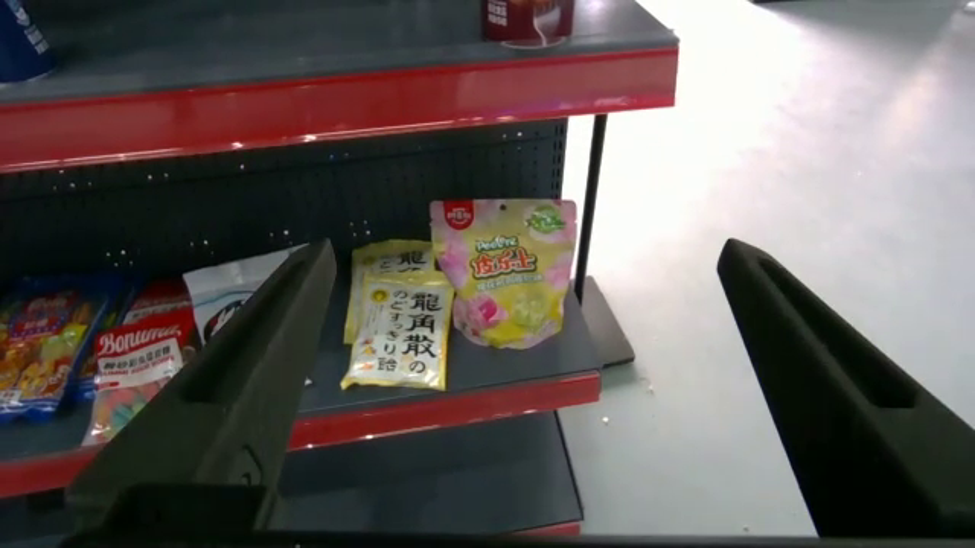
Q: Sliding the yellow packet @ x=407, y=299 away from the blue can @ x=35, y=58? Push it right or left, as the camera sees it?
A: Right.
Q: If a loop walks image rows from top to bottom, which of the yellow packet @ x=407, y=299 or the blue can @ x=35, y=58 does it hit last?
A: The yellow packet.
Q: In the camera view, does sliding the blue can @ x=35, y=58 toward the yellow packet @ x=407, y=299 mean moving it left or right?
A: Right.
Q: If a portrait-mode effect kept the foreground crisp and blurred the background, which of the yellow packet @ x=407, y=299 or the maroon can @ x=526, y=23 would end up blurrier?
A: The yellow packet.
